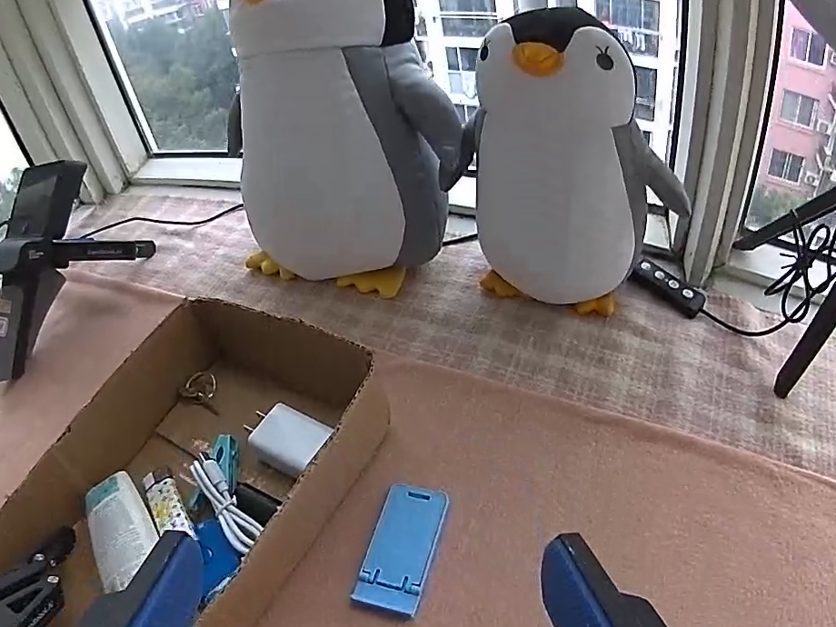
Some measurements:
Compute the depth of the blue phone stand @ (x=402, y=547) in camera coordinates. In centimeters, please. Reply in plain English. The blue phone stand @ (x=402, y=547) lies at roughly 30.4 centimeters from the camera.
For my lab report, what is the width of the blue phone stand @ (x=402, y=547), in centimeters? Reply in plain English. The width across the blue phone stand @ (x=402, y=547) works out to 3.7 centimeters.
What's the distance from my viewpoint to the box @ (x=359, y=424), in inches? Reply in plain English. The distance between the lens and the box @ (x=359, y=424) is 12.1 inches.
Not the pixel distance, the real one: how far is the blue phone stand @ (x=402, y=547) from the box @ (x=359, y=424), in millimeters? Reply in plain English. As the crow flies, the blue phone stand @ (x=402, y=547) to the box @ (x=359, y=424) is 73 millimeters.
